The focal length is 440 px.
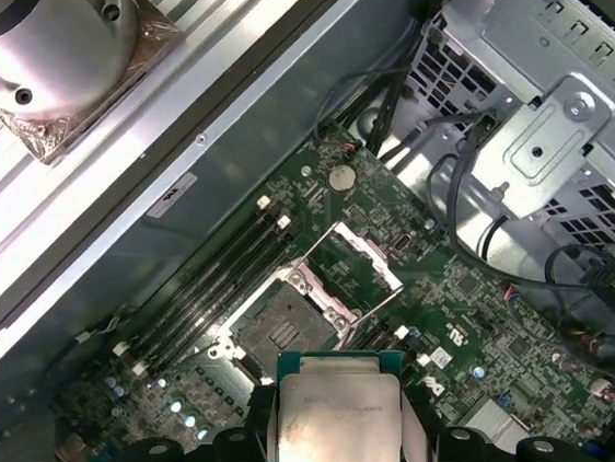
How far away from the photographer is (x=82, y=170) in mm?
364

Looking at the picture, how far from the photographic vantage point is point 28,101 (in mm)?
338

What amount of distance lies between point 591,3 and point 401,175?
0.159 m

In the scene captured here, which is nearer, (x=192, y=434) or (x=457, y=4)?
(x=457, y=4)

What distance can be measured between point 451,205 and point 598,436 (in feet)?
0.668

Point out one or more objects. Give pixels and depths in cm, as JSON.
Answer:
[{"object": "cpu cover", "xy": [358, 265], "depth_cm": 32.5}]

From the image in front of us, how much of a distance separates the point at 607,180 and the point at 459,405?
182 mm

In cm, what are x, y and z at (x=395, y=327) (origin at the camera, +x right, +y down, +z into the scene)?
(6.2, 6.8, 30.4)

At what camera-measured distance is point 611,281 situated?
0.245 metres

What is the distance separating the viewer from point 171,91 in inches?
14.48

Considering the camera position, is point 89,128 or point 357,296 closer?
point 357,296

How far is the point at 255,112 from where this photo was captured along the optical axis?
0.200 metres

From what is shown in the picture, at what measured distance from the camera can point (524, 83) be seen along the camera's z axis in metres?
0.251

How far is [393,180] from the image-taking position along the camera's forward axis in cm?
33.0

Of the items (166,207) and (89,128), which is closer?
(166,207)

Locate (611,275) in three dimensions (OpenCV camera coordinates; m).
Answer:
(0.179, 0.026, 0.250)

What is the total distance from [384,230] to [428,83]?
11.3cm

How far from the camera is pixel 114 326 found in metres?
0.311
